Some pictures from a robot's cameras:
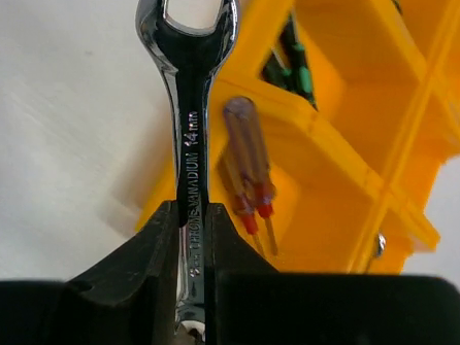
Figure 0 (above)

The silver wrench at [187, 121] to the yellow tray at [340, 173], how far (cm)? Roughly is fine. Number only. 22
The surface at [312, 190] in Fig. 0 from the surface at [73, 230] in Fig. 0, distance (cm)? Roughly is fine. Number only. 22
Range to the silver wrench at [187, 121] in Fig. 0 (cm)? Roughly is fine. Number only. 13
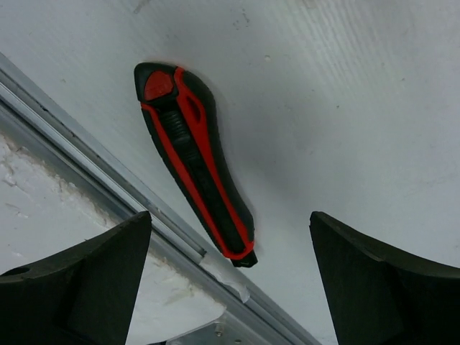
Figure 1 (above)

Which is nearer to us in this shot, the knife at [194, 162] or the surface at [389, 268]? surface at [389, 268]
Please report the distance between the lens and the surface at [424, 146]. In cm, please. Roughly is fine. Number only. 17
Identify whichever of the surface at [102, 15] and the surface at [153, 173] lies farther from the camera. surface at [153, 173]
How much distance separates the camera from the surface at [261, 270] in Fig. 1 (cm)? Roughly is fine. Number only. 24
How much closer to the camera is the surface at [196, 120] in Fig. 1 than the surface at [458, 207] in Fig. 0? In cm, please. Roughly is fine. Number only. 52
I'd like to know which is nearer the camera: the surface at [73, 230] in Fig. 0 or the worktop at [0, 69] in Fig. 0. worktop at [0, 69] in Fig. 0
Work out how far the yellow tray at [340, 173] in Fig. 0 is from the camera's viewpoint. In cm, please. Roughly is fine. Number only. 33
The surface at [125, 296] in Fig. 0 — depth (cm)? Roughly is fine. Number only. 6
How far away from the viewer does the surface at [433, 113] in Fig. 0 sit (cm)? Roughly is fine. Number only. 41
